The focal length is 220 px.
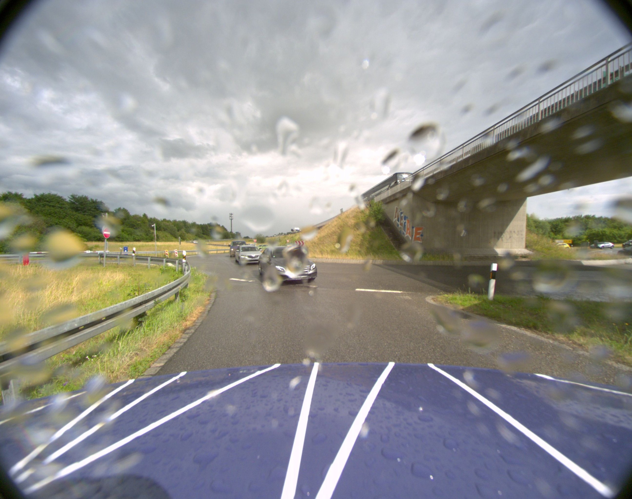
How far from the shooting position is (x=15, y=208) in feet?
107

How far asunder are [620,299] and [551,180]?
380 inches

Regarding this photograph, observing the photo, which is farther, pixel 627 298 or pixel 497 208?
pixel 497 208

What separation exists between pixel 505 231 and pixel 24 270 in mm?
35940

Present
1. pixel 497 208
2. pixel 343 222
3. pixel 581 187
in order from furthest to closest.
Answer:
1. pixel 343 222
2. pixel 497 208
3. pixel 581 187

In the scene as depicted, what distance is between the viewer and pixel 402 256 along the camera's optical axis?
18.0 m

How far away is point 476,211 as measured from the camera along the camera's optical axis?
67.5 feet

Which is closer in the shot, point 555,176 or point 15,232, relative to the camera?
point 555,176

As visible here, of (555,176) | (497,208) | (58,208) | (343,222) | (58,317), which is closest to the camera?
(58,317)

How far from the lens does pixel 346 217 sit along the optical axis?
28.4m

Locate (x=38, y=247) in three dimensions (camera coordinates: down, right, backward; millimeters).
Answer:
(-596, -39946, -31793)

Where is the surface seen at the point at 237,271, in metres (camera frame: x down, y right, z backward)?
(1.19, -4.98, -13.78)

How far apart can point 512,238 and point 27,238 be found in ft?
201

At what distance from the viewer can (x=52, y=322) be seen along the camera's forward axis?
17.7 feet

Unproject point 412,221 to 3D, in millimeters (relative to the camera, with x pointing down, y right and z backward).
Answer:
(-2775, 8685, -20281)

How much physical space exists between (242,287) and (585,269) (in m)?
18.7

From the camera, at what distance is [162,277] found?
12.0m

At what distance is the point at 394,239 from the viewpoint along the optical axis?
2150 centimetres

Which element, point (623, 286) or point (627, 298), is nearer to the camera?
point (627, 298)

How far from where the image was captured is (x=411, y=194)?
66.7 ft

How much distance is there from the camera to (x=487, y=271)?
12230 millimetres

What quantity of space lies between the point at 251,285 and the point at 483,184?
1545 centimetres

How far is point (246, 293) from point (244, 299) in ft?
2.66
